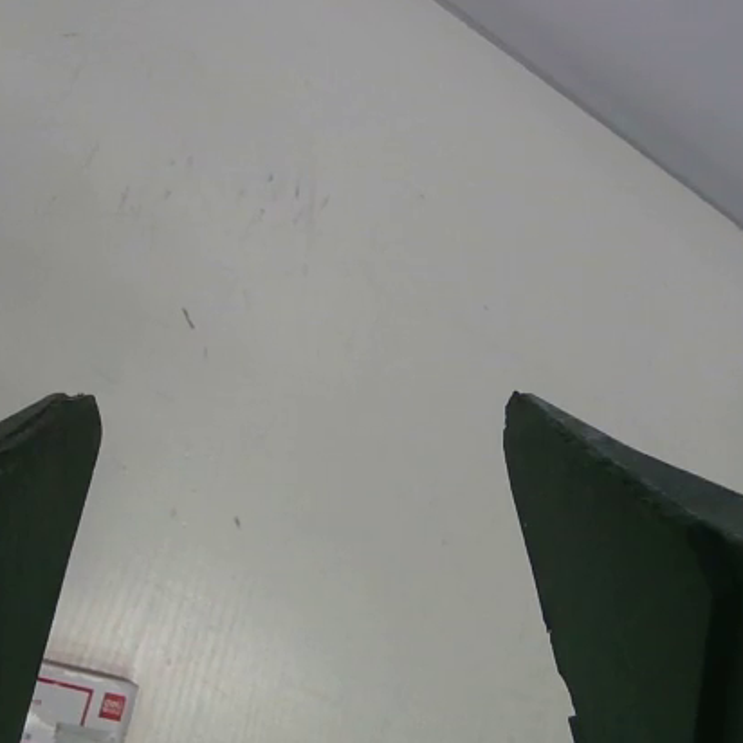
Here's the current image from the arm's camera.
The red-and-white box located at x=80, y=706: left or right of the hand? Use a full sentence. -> To reach the red-and-white box located at x=80, y=706, the hand has to go left.
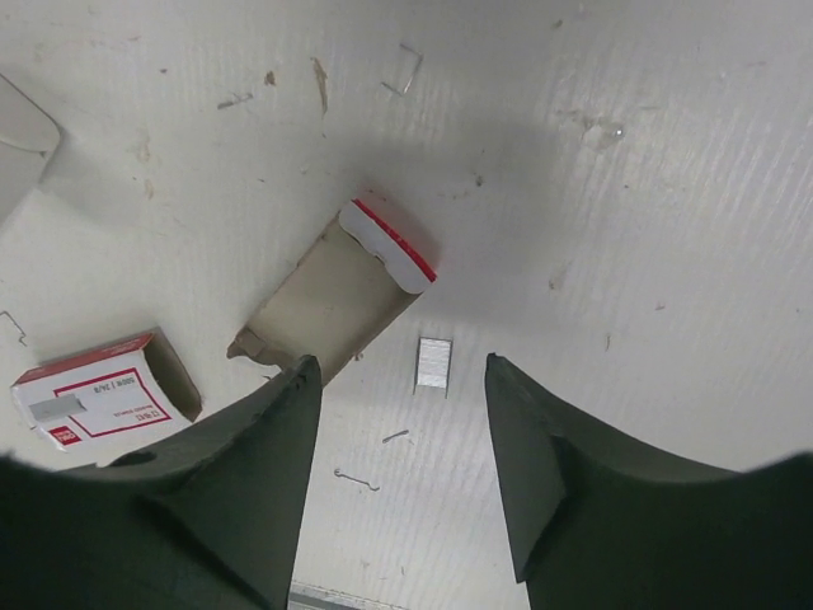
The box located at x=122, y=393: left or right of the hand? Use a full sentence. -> To reach the box located at x=122, y=393, the hand has to go left.
